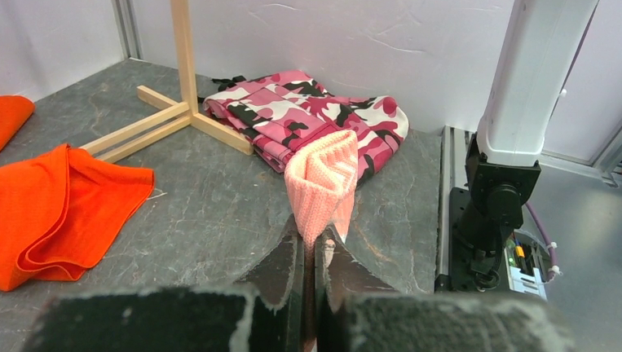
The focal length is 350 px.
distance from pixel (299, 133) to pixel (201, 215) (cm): 19
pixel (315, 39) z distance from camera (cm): 69
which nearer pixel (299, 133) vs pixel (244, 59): pixel (299, 133)
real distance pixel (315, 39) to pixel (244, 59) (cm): 17
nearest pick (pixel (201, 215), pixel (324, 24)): pixel (201, 215)
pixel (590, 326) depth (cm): 39
